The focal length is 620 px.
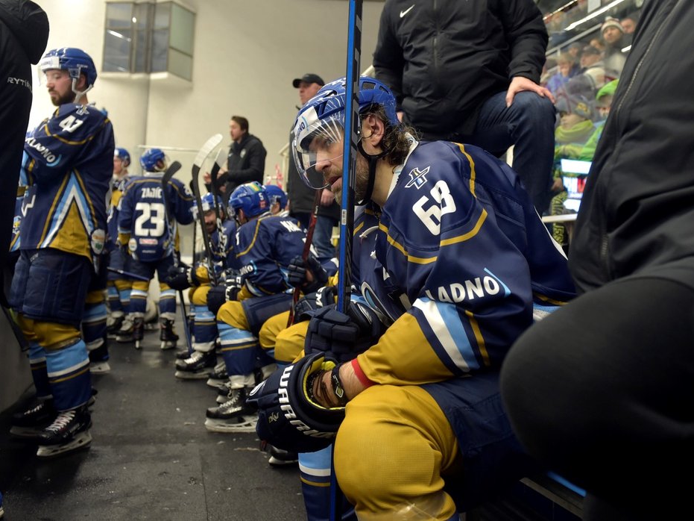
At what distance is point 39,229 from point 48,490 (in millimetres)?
1242

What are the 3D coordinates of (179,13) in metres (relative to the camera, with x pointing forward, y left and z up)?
(14.94, 4.04, 5.96)

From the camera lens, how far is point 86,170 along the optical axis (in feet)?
10.7

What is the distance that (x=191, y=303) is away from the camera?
584 cm

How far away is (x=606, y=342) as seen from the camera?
0.61 metres

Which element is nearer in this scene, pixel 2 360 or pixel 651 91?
pixel 651 91

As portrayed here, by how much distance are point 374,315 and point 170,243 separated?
5.21 m

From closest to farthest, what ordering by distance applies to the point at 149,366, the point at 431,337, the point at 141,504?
the point at 431,337 < the point at 141,504 < the point at 149,366

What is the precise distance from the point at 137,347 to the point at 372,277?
16.8 feet

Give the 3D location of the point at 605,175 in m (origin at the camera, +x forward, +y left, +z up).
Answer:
(0.84, -0.34, 0.11)

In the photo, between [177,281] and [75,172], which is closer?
[75,172]

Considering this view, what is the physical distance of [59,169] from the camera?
123 inches

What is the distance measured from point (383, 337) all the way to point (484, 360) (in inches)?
9.1

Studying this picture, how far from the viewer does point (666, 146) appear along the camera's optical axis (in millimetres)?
730

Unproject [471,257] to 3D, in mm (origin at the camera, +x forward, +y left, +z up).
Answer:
(1386, -275, 7)

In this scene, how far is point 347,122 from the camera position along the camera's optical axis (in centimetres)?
175

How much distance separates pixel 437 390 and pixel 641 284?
835 mm

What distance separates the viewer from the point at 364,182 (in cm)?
181

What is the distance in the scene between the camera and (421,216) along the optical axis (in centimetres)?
149

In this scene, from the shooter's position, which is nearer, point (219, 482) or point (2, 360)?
point (219, 482)

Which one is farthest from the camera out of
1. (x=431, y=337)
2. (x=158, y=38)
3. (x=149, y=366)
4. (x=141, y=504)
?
(x=158, y=38)

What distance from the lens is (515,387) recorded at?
2.20ft

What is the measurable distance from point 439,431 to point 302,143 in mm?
1044
